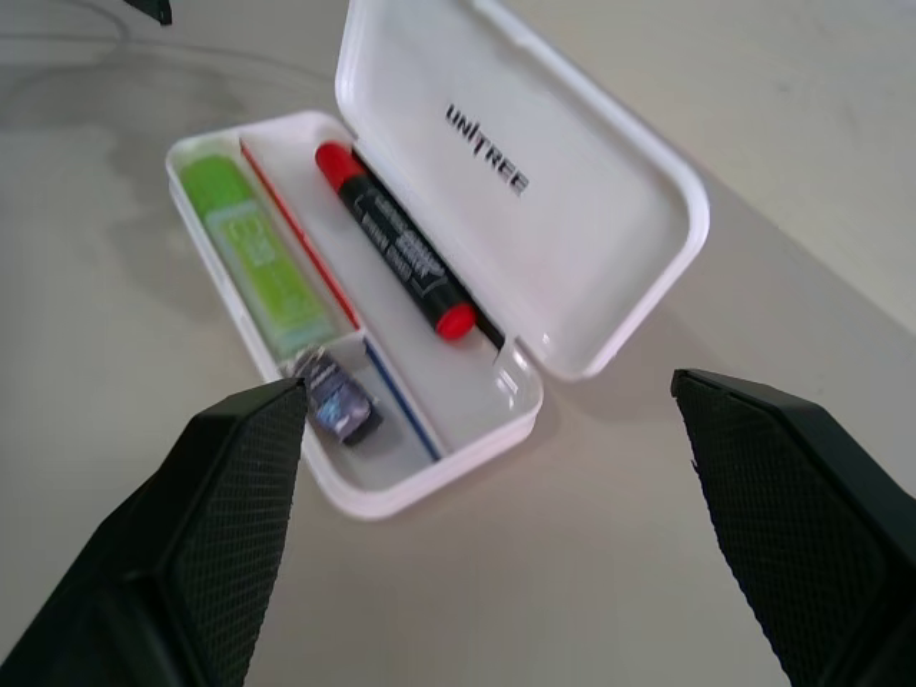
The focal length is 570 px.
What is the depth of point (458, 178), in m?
0.230
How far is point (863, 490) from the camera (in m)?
0.062
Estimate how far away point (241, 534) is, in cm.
7.0
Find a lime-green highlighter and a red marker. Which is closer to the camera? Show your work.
Lime-green highlighter: at (288, 311), depth ~ 21.0 cm
Red marker: at (392, 232), depth ~ 23.7 cm
Compare the depths: 21.0 < 23.7
Answer: lime-green highlighter
